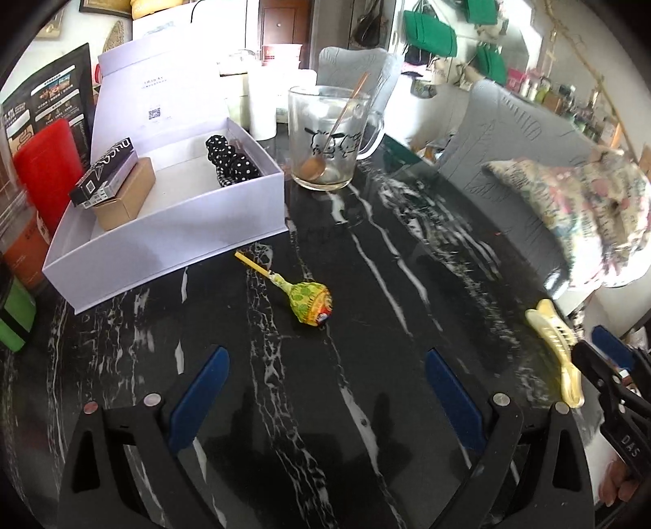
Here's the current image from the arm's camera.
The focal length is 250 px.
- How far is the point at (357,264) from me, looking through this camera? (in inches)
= 8.0
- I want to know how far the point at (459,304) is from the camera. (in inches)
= 7.3
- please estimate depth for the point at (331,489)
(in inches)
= 3.9
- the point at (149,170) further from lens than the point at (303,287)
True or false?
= True
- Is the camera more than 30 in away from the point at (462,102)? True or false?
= True
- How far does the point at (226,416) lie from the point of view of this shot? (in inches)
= 4.7
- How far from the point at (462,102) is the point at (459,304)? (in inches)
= 91.1
